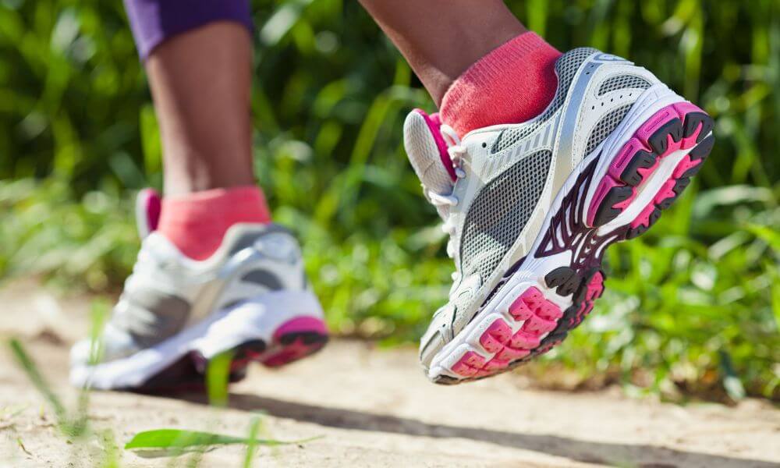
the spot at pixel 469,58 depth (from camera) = 34 inches.
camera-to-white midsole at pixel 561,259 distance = 34 inches.
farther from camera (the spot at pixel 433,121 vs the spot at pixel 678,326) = The spot at pixel 678,326.
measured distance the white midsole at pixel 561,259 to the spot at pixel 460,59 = 6 inches.
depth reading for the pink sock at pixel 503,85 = 34 inches.
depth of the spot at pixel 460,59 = 34 inches.
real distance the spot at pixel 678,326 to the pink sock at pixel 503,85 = 13 inches.
